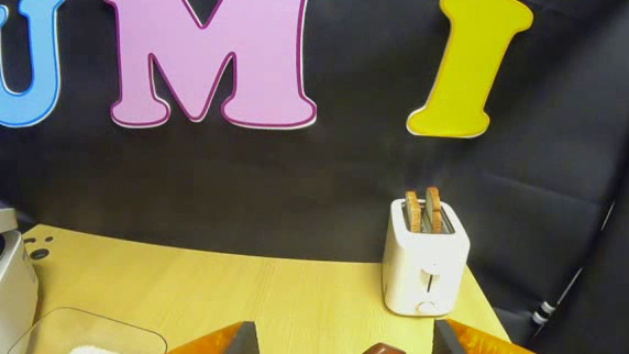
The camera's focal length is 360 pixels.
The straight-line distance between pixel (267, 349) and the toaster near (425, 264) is 0.287 m.
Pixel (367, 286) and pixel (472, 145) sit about 0.360 m from each other.
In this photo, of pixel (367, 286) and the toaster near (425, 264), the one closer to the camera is the toaster near (425, 264).
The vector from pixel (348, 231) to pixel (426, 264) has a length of 0.213 m.
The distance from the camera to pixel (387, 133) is 0.578 m.
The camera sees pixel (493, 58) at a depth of 0.477 m.
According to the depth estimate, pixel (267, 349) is 0.487 m from the camera.
